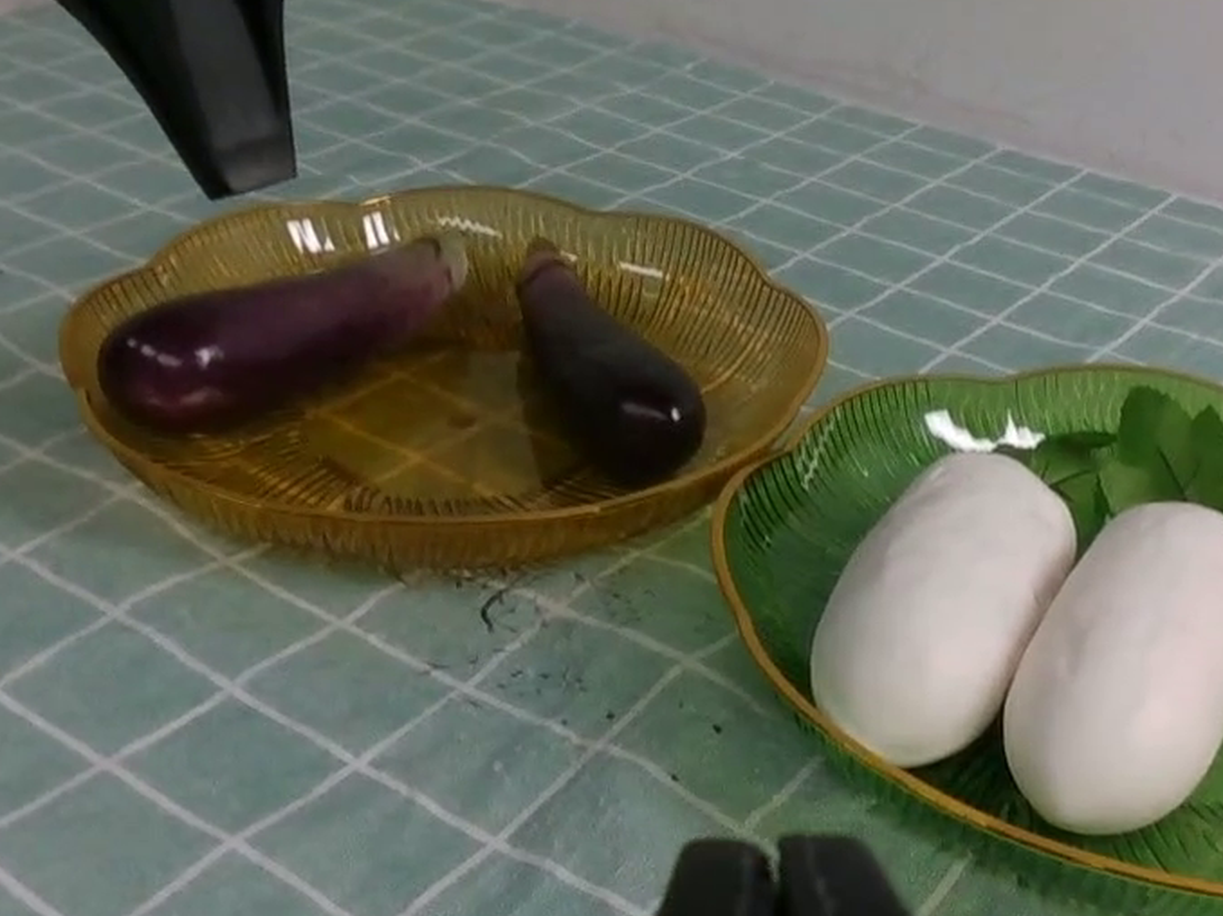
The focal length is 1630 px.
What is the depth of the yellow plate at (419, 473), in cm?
54.9
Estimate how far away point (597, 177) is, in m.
0.83
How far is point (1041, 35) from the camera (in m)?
0.87
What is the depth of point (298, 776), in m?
0.44
